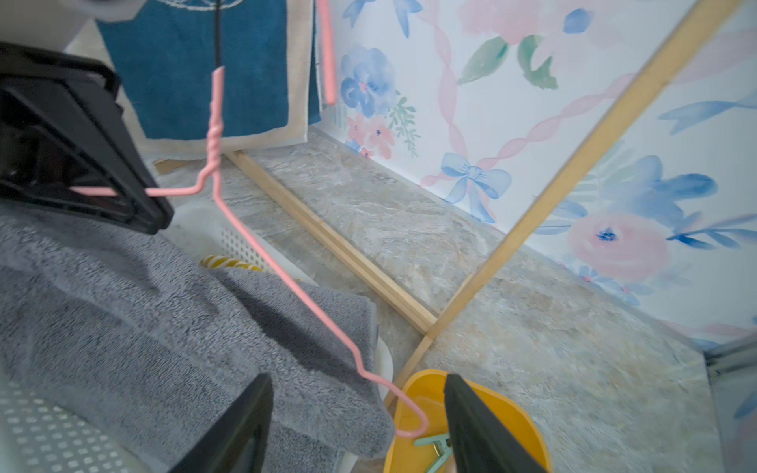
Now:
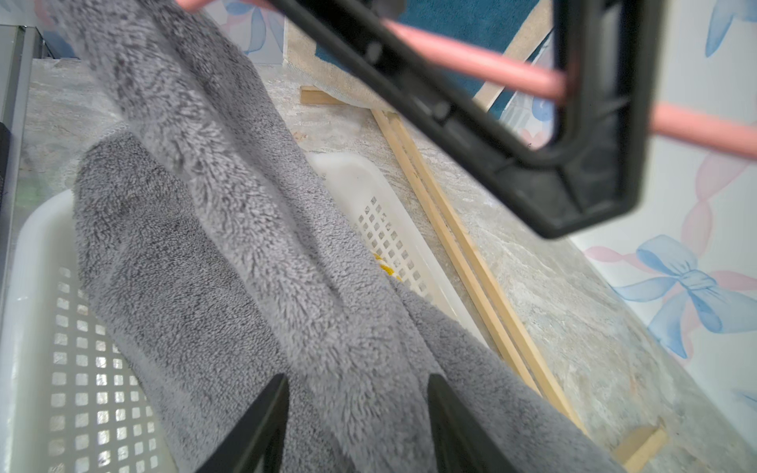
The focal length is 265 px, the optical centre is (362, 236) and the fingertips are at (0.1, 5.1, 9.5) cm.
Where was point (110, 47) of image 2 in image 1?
out of view
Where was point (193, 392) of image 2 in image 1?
[108, 386]
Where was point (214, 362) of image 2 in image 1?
[116, 363]
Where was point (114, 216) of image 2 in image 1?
[14, 322]
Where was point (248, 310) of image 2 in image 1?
[134, 330]
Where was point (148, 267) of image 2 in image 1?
[53, 340]
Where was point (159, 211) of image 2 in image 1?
[48, 304]
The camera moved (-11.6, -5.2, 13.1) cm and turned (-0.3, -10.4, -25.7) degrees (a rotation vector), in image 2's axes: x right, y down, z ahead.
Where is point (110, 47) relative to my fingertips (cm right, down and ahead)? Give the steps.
In image 1: out of view, so can't triangulate
Estimated depth ≈ 8.7 cm
Right of the camera ≈ -8.3 cm
Down from the camera ≈ -5.8 cm
Offset = (right, down, depth) - fingertips = (-8.3, -5.8, 8.7) - (0.1, 5.1, 9.5) = (-8.4, -10.9, -0.8) cm
Is that point where the fingertips would close? no
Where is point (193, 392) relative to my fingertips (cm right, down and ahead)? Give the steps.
In image 1: (108, 386)
Lens distortion: small
With the camera's turn undone = (108, 386) rotated by (0.3, 10.4, 25.7) degrees = (155, 266)
Shift in y = 266 - 392 = -126 px
Pixels from centre = 266 - 236 = 30 px
Depth = (focal length · move down - pixels from centre · move ahead) / shift = (265 · (-5.2) - 30 · 13.1) / (-126) = (-1378 - 393) / (-126) = -1771 / (-126) = 14.1 cm
Right of the camera ≈ -9.0 cm
Down from the camera ≈ 7.8 cm
Offset = (right, down, depth) - fingertips = (-9.0, 7.8, 14.1) - (0.1, 5.1, 9.5) = (-9.1, 2.7, 4.6) cm
Is that point where the fingertips would close? no
